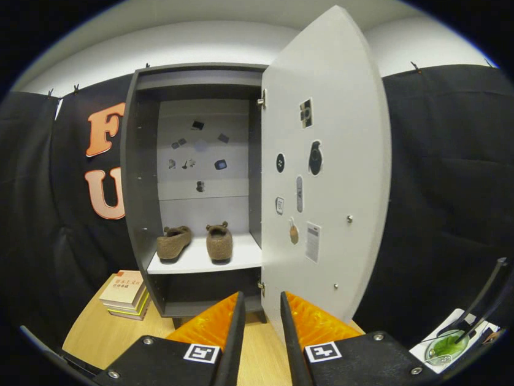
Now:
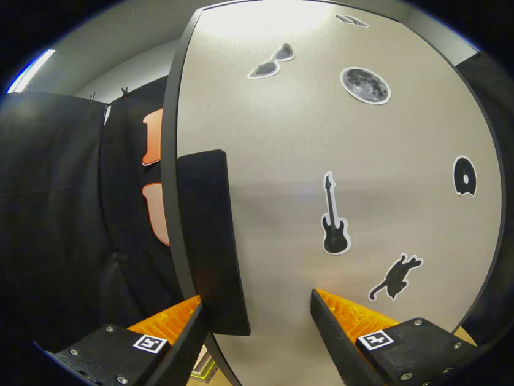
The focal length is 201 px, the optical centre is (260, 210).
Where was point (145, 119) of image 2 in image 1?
[90, 117]
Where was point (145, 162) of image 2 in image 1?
[88, 154]
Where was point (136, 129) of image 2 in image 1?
[82, 124]
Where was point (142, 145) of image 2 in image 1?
[86, 139]
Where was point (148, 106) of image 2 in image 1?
[92, 104]
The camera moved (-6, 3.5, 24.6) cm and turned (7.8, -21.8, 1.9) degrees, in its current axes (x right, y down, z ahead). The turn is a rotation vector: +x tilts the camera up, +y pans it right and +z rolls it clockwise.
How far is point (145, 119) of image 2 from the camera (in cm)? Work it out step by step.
Same point in image 1: (90, 117)
Lens distortion: too large to triangulate
Depth ≈ 68.1 cm
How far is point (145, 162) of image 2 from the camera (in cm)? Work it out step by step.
Same point in image 1: (88, 154)
Lens distortion: too large to triangulate
Depth ≈ 68.9 cm
